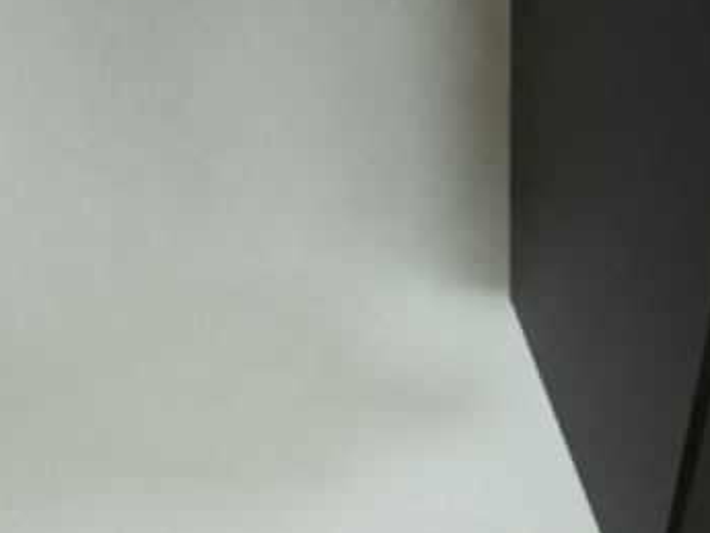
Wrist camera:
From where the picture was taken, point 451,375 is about five inches away.
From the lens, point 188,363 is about five inches away.
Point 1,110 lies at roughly four inches from the camera.
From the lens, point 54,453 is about six inches away.
